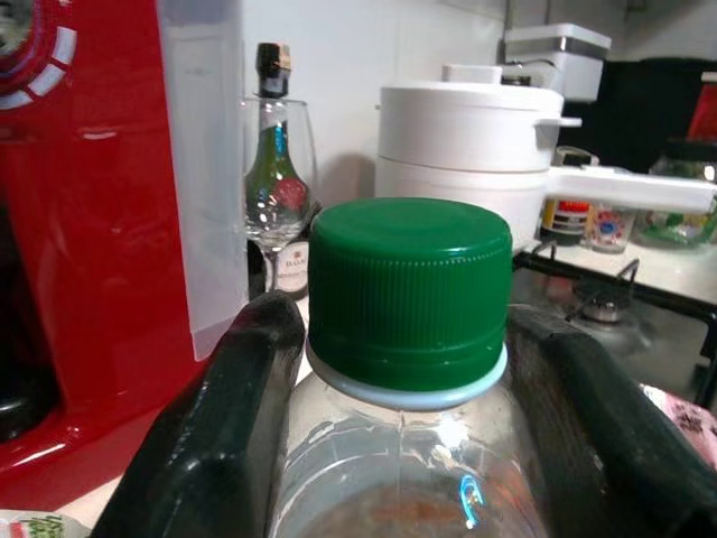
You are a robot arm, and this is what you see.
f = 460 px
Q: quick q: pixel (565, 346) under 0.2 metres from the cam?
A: Yes.
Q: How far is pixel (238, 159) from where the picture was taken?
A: 0.238 metres.
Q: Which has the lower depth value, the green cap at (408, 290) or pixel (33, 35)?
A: The green cap at (408, 290).
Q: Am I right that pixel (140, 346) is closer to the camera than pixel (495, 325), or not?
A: No.
